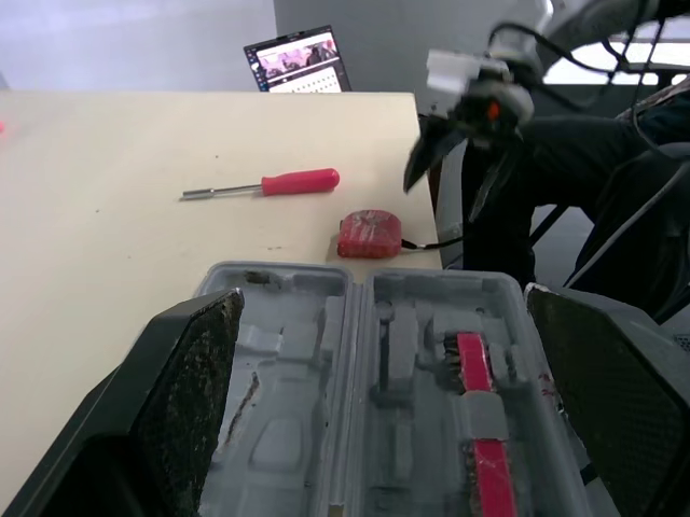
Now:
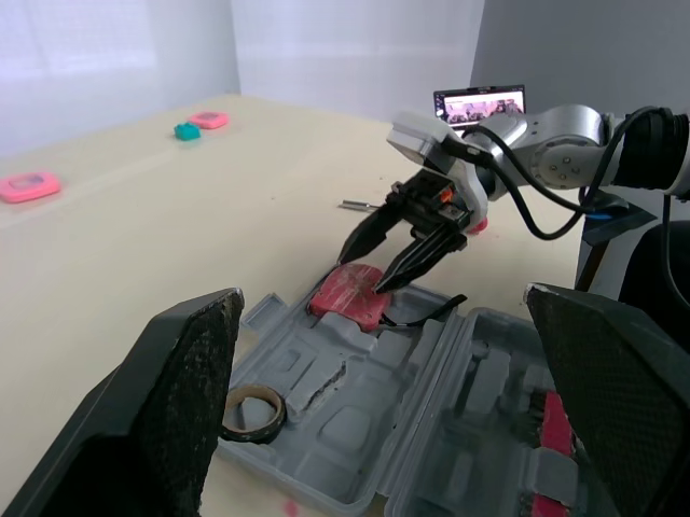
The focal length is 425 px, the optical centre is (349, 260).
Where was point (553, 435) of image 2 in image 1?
[474, 376]
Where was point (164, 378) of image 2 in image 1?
on the gripper
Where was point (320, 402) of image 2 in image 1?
[241, 426]
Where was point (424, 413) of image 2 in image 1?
[351, 398]
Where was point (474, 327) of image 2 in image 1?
[374, 291]
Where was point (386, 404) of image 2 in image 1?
[311, 402]
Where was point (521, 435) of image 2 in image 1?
[446, 386]
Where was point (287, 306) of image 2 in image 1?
hidden
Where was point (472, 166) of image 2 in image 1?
moved
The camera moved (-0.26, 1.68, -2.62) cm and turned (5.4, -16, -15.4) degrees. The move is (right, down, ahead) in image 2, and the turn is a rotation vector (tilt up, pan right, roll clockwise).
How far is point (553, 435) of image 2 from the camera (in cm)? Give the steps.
Match in image 1: (474, 376)
Lens distortion: small
With the camera's turn undone = (474, 376) rotated by (-5.4, 16, 15.4) degrees = (575, 490)
Disparity in y = 490 - 435 = 55 px
Pixels from centre = 490 - 260 = 230 px
Depth = (focal length * move down - pixels from centre * move ahead) / disparity = (425 * 1.68 - 230 * (-2.62)) / 55 = (714 - (-602.6)) / 55 = 1316.6 / 55 = 23.9 cm
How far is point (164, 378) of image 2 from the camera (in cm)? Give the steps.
Match in image 1: it moves with the camera, so can't triangulate
Depth: about 6.1 cm
